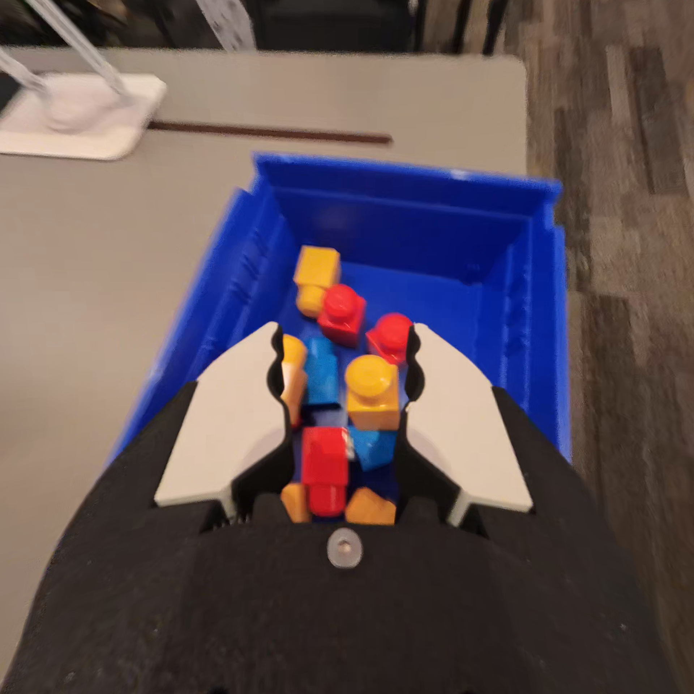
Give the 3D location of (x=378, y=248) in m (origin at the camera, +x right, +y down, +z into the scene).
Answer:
(0.030, -0.092, 0.271)

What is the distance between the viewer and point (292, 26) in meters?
0.889

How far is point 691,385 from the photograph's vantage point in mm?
919

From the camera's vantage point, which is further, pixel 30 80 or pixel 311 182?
pixel 30 80

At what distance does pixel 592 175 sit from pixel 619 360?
827 millimetres

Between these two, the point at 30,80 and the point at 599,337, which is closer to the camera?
the point at 30,80

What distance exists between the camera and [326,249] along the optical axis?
0.266 m

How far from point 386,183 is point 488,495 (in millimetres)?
213

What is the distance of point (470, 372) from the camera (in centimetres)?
9.7

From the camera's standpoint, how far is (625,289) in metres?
1.048

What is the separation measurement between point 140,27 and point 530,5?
247.3 cm

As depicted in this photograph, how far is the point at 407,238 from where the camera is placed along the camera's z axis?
25.2cm

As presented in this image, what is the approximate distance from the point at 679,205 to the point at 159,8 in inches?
121.44

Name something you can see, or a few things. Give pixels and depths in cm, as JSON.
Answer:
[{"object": "bin", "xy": [413, 210], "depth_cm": 22.5}, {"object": "loose blocks", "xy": [322, 377], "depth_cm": 22.5}, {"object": "white stand", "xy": [75, 116], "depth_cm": 40.5}]

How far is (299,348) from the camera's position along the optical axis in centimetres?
20.9

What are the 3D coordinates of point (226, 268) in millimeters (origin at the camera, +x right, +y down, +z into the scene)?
(-84, -54, 202)

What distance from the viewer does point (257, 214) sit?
0.226 m

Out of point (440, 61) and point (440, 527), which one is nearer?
point (440, 527)
